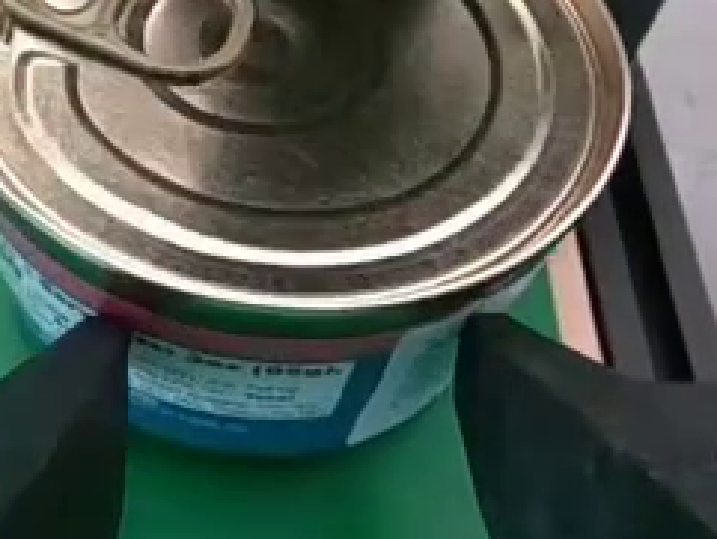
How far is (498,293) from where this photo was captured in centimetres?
10.3

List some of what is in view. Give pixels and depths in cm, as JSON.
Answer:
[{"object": "gold-topped can", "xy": [284, 111], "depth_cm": 10.3}]

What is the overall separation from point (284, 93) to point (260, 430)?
4.0 cm

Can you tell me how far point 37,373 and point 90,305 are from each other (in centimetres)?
1.5

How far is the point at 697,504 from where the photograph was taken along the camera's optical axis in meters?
0.069

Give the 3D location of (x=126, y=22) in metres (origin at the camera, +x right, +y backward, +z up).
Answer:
(-0.026, -0.105, 0.028)

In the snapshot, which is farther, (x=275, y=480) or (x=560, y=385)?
(x=275, y=480)

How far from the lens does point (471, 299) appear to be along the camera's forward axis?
0.100 m

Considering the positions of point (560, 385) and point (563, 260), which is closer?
point (560, 385)

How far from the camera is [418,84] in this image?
0.107 meters

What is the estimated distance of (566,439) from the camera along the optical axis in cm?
8.4

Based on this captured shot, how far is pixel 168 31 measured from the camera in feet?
0.347

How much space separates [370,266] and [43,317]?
43mm

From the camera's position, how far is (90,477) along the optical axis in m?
0.084

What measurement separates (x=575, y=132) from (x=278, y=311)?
0.038 metres

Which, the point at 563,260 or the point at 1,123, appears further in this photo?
the point at 563,260

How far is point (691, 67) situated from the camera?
4.311ft

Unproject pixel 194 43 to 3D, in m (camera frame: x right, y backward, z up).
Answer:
(-0.019, -0.106, 0.025)
